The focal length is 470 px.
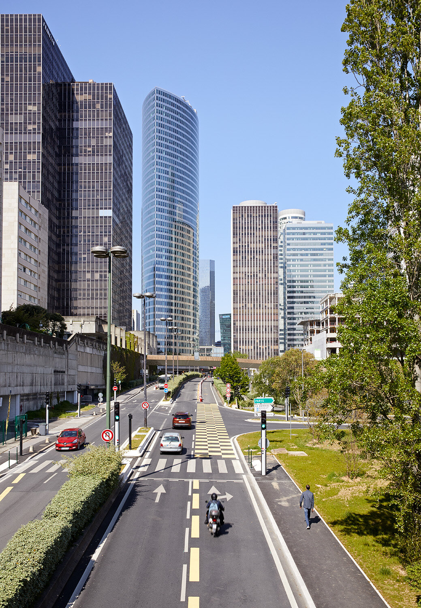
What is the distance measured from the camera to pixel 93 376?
75.8m

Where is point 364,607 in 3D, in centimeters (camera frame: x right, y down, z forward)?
(387, 764, 1170)

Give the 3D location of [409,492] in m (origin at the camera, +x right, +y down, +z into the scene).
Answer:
(5.69, 5.38, 13.27)

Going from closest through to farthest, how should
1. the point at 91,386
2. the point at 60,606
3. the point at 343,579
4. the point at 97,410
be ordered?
the point at 60,606
the point at 343,579
the point at 97,410
the point at 91,386

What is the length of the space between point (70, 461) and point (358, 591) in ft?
41.2

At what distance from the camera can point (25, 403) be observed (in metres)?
48.6

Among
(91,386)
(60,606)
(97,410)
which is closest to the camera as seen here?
(60,606)

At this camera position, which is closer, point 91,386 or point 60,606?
point 60,606

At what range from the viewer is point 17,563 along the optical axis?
9.98 metres

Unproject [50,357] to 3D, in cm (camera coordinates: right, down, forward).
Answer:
(-1922, 642, 5600)

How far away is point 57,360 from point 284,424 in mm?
29082

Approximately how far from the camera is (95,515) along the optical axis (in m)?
16.7

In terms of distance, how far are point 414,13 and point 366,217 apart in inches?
285

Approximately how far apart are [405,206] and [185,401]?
191 ft

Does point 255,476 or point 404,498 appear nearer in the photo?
point 404,498

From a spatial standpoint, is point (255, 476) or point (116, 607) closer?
point (116, 607)

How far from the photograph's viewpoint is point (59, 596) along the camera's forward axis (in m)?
11.7

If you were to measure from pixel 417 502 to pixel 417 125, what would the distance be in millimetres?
12273

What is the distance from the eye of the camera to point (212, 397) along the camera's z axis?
262 ft

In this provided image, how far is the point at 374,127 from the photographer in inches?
648

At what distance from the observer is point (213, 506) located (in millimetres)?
16938

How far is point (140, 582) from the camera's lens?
1283 cm

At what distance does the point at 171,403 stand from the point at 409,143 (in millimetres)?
55670
